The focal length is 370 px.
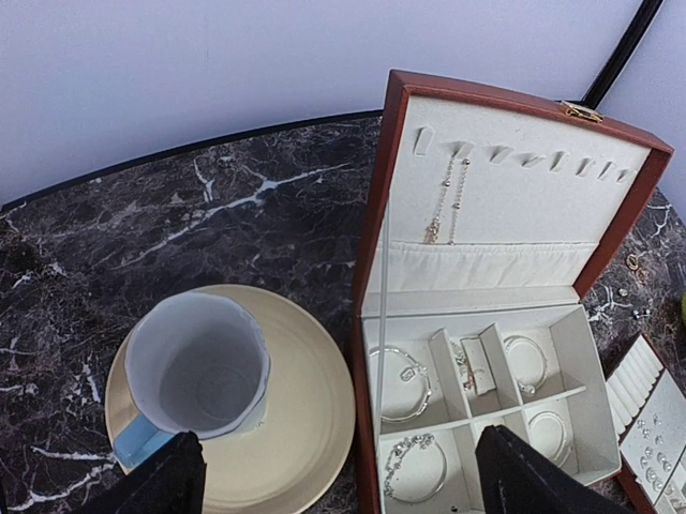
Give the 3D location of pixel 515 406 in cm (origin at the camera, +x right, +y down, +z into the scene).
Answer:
(15.6, 12.7, 27.3)

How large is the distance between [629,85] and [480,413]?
82.3 cm

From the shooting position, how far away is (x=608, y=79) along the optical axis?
62.1 cm

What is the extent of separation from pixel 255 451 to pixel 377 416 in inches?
4.37

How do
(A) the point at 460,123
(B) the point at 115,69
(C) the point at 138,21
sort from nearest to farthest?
(A) the point at 460,123 → (C) the point at 138,21 → (B) the point at 115,69

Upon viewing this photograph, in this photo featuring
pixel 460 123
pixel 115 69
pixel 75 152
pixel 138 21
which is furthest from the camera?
pixel 75 152

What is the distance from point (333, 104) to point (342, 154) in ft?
0.326

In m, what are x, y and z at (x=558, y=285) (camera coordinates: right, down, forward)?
(0.216, 0.026, 0.307)

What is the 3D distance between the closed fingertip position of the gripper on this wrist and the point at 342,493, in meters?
0.208

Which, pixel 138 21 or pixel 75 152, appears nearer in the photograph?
pixel 138 21

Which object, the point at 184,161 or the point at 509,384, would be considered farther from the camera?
the point at 184,161

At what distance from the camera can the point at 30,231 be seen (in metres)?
0.330

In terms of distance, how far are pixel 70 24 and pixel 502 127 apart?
38.8 cm

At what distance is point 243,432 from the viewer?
261mm

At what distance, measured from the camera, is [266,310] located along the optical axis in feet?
0.996

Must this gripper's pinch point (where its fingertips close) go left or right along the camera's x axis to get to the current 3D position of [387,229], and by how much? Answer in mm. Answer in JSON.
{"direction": "right", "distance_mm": 32}

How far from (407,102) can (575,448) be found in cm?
35.2

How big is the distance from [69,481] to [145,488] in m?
0.280

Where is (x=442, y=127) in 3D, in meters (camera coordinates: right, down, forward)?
(0.060, -0.072, 0.189)

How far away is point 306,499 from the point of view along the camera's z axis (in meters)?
0.228

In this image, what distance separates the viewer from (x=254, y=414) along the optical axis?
0.640ft

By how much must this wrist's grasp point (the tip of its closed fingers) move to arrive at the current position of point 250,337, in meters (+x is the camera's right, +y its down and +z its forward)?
(-0.050, -0.009, 0.112)

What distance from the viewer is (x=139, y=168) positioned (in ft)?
1.286

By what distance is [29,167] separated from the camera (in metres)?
0.343

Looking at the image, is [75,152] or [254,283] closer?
[254,283]

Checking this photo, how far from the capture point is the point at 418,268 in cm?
26.7

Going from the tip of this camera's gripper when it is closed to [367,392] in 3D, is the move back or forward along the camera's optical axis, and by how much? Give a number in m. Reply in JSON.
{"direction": "forward", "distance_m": 0.151}
